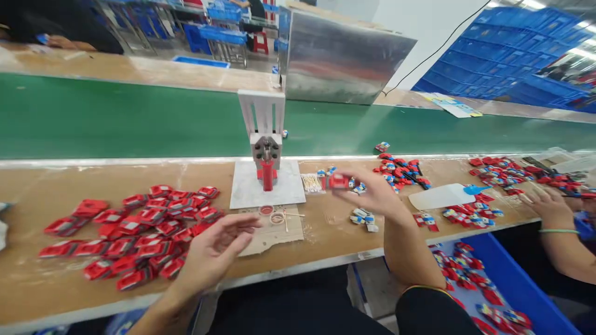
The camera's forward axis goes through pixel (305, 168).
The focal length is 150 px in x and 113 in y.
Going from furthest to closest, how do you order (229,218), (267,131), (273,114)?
(267,131) > (273,114) > (229,218)

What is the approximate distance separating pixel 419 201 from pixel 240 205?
22.13 inches

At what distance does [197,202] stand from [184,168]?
0.547ft

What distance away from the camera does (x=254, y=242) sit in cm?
34.0

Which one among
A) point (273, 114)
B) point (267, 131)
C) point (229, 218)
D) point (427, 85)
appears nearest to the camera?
point (229, 218)

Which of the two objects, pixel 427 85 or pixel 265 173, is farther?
pixel 427 85

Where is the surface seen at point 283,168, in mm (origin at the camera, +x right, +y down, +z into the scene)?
(-73, 1, 475)

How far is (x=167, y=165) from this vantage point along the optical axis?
1.420ft

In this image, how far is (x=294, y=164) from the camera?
491 millimetres

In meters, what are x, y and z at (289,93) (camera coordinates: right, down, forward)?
(-0.092, -0.534, 0.780)

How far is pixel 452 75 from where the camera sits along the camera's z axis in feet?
4.679

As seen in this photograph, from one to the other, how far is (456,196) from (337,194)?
39.9 cm

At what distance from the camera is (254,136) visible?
289 millimetres

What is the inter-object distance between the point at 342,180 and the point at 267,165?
14.2cm

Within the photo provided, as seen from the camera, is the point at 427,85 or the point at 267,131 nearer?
the point at 267,131

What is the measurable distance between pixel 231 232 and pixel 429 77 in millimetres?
2351

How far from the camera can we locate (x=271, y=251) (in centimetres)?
33.6

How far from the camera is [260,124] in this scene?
27.6 cm

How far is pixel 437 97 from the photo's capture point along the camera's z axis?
131.0 cm

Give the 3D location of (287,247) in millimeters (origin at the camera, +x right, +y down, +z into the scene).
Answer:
(-44, 249, 347)

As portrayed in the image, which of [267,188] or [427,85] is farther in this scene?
[427,85]

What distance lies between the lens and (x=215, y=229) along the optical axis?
0.200 metres

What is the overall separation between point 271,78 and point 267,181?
43.28 inches
